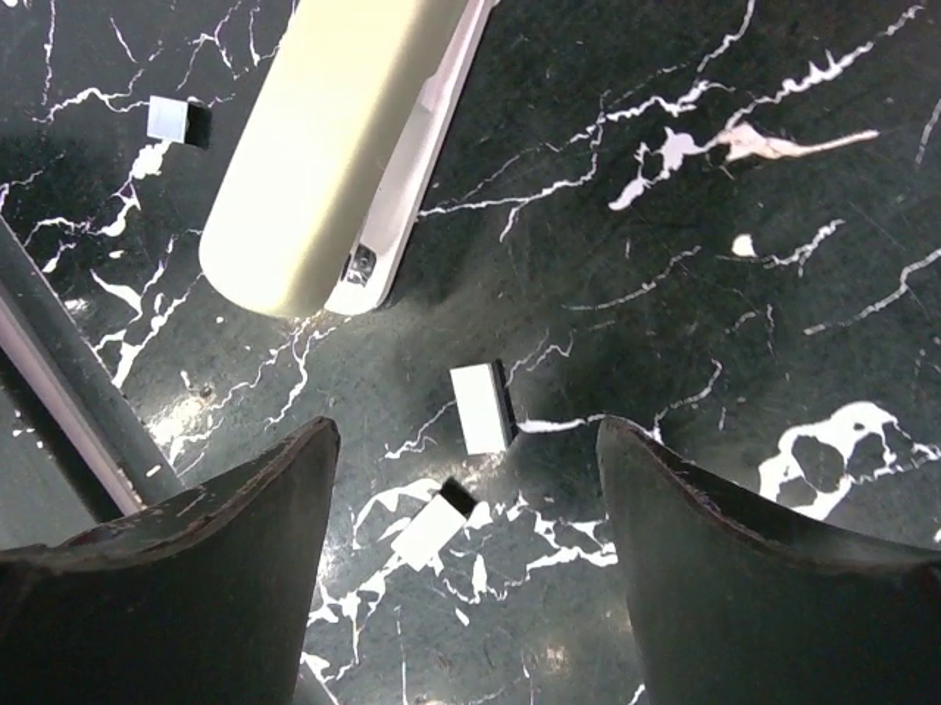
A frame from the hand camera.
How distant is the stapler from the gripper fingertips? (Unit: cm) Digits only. 7.0
